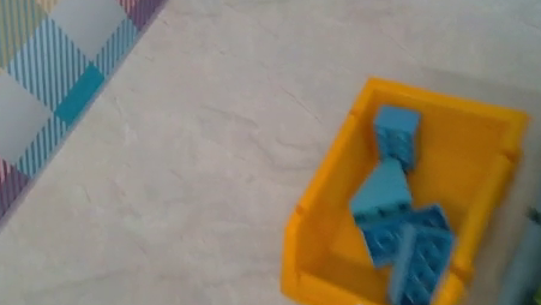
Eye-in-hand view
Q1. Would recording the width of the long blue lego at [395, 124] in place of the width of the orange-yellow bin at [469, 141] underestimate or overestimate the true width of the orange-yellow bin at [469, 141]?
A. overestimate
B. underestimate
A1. B. underestimate

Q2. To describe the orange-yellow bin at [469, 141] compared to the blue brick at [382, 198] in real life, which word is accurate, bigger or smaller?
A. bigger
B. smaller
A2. A. bigger

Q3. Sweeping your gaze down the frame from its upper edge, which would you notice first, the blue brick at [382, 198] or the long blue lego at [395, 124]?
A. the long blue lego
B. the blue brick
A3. A. the long blue lego

